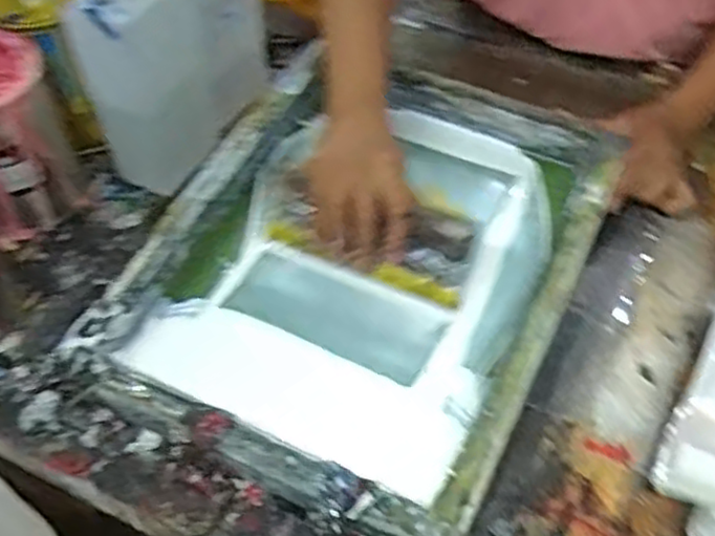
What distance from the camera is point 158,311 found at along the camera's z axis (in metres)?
0.690

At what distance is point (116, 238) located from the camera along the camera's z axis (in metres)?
0.770

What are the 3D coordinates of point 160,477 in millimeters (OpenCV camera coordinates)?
(-152, 164, 598)

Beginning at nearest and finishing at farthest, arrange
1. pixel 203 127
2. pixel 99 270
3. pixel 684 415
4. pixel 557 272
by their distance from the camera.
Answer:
pixel 684 415
pixel 557 272
pixel 99 270
pixel 203 127

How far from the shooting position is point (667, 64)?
909 mm

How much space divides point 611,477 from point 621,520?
0.115 ft

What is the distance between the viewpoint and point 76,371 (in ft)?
2.026

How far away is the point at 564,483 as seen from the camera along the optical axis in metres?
0.583

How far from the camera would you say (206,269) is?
2.353ft

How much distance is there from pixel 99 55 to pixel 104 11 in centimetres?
5.7

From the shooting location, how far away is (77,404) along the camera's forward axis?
62.0 centimetres

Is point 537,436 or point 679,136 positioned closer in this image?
point 537,436

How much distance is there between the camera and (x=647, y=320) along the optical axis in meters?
0.684

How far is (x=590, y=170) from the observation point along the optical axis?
719 millimetres

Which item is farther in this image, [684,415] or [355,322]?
[355,322]

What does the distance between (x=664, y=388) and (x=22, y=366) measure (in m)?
0.549

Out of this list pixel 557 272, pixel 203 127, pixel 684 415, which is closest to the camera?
pixel 684 415

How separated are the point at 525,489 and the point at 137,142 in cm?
53.1

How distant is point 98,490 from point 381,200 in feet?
1.064

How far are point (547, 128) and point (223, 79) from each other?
334mm

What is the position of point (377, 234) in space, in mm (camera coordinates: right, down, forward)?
(19, -28, 668)

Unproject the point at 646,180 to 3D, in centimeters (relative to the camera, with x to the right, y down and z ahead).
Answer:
(27.5, -8.2, 71.6)

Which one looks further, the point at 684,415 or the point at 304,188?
the point at 304,188
